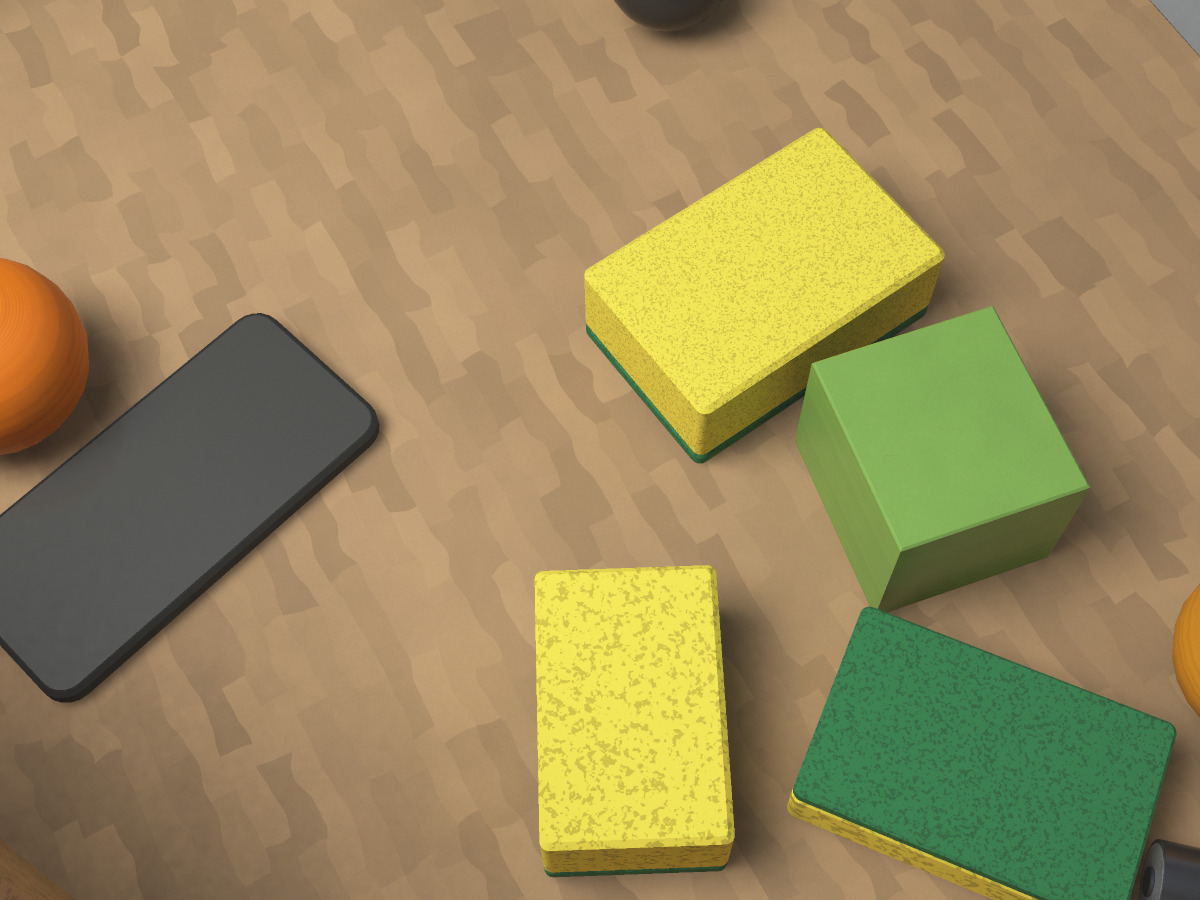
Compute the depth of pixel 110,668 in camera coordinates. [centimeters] 53.3 centimeters
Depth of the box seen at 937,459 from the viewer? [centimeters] 50.7 centimeters
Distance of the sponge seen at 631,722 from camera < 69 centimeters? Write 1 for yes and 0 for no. 1
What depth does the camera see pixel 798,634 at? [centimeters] 54.2 centimeters
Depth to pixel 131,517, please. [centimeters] 55.4 centimeters
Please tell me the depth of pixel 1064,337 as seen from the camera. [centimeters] 59.1 centimeters
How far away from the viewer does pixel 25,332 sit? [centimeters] 53.1 centimeters
